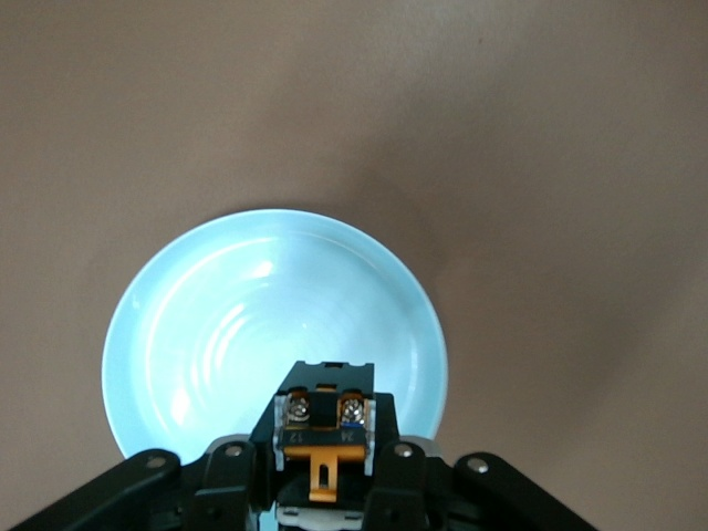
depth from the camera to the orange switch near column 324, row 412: 127 mm
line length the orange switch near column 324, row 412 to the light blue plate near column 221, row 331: 131 mm
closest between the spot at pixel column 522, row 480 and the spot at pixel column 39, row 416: The spot at pixel column 522, row 480
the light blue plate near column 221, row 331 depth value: 239 mm
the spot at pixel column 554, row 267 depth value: 259 mm
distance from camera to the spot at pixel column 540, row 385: 267 mm
